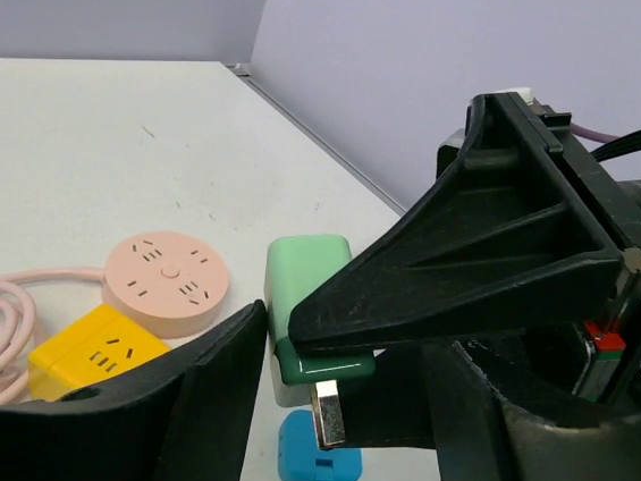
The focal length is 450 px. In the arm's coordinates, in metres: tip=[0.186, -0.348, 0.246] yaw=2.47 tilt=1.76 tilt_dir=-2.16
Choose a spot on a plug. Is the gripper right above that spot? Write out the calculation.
Plug: pixel (313, 467)
Going straight down, the gripper lands at: (343, 316)
Offset right in the picture ≈ 0.068 m, ignoring height (the point only appears left of the landing spot because of the viewpoint)
Offset up in the picture ≈ 0.058 m, ignoring height (the point only appears below the landing spot because of the viewpoint)
Picture right, in the arm's axes = (cos(yaw), sin(yaw)) = (cos(2.47), sin(2.47)) = (-0.783, 0.622)
Picture up, in the arm's axes = (-sin(yaw), cos(yaw)) = (-0.622, -0.783)
Move = offset right × picture right + offset up × picture up = 0.068 × (-0.783, 0.622) + 0.058 × (-0.622, -0.783) = (-0.089, -0.003) m
Goal = tip + move = (0.186, -0.348) + (-0.089, -0.003) = (0.097, -0.351) m
Distance to move = √((-0.089)² + (-0.003)²) = 0.089 m
Lined up (within 0.02 m)? 0.089 ≥ 0.02, so no
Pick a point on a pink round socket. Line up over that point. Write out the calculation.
Pink round socket: pixel (165, 280)
Going straight down, the gripper lands at: (343, 316)
Offset right in the picture ≈ -0.087 m
Offset up in the picture ≈ 0.176 m
Picture right, in the arm's axes = (cos(yaw), sin(yaw)) = (cos(2.47), sin(2.47)) = (-0.783, 0.622)
Picture up, in the arm's axes = (-sin(yaw), cos(yaw)) = (-0.622, -0.783)
Move = offset right × picture right + offset up × picture up = -0.087 × (-0.783, 0.622) + 0.176 × (-0.622, -0.783) = (-0.041, -0.192) m
Goal = tip + move = (0.186, -0.348) + (-0.041, -0.192) = (0.145, -0.540) m
Distance to move = √((-0.041)² + (-0.192)²) = 0.196 m
Lined up before moving (within 0.02 m)? 0.196 ≥ 0.02, so no
